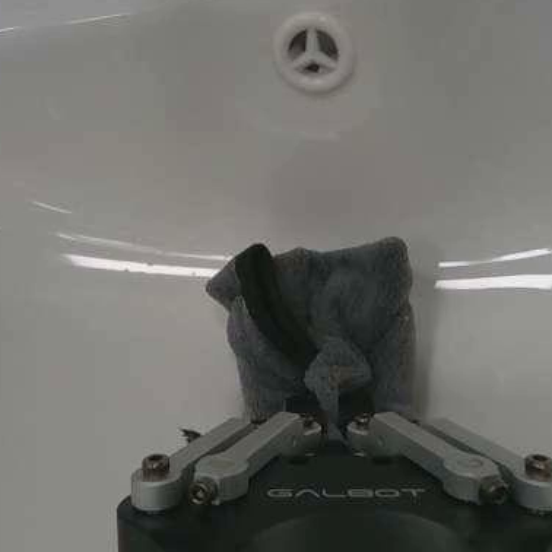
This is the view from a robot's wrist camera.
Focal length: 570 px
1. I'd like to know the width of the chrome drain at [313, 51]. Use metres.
0.028 m.
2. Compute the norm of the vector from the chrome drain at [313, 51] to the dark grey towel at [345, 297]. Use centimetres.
8.7 cm.
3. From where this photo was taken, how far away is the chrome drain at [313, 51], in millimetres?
198 mm.
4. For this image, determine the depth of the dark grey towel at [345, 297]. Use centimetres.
20.7 cm.
